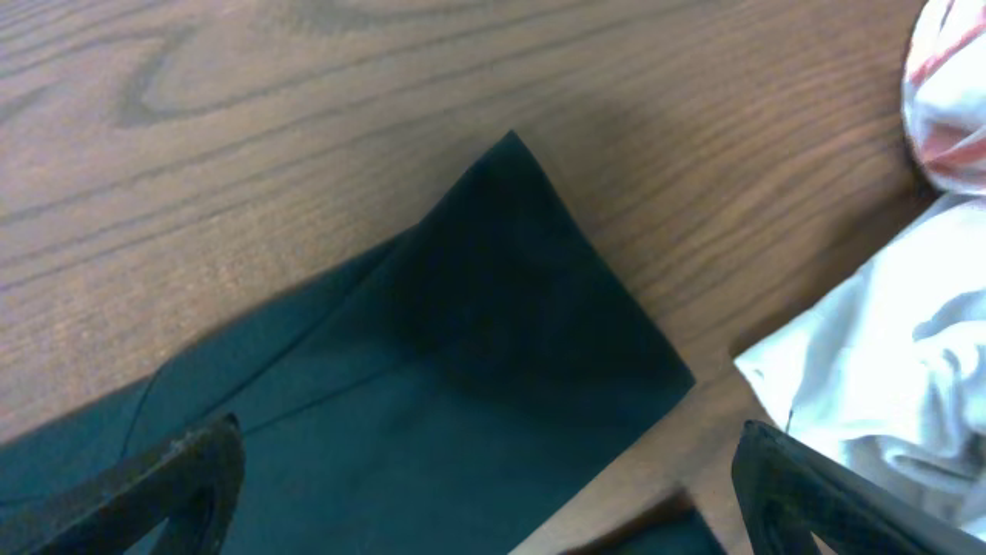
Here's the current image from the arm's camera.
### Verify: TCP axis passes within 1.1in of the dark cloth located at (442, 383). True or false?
False

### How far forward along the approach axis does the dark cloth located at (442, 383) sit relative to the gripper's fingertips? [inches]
Roughly 3.0in

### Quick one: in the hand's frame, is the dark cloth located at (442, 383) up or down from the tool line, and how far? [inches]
1.6in down

